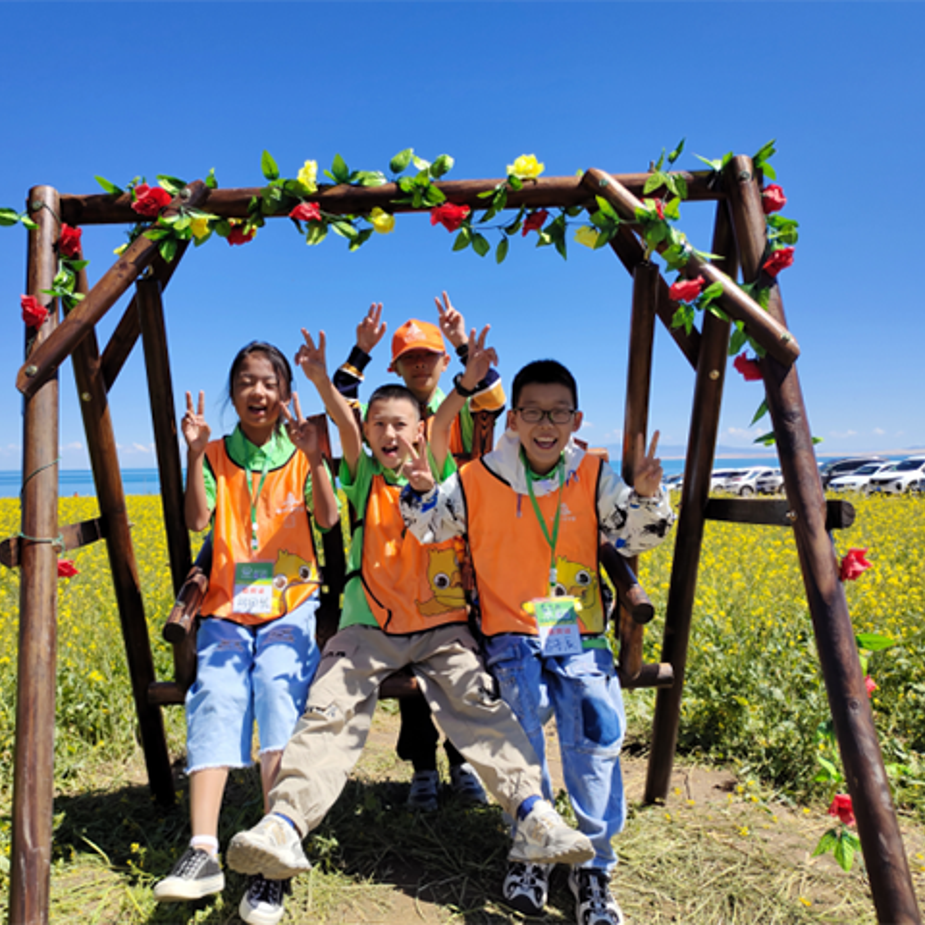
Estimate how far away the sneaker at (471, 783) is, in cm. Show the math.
Edge pixels: (457, 764), (476, 804)
Actual size parallel to the image plane ≈ 21.4 cm
Apparent size = √((476 − 457)² + (804 − 764)²) = 44 px
Focal length ≈ 700 px
Depth = focal length × actual size / apparent size = 700 × 21.4 / 44 = 340.5 cm
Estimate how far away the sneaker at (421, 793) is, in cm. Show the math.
Edge pixels: (424, 770), (424, 811)
Actual size parallel to the image plane ≈ 19.1 cm
Apparent size = 811 − 770 = 41 px
Depth = focal length × actual size / apparent size = 700 × 19.1 / 41 = 326.1 cm
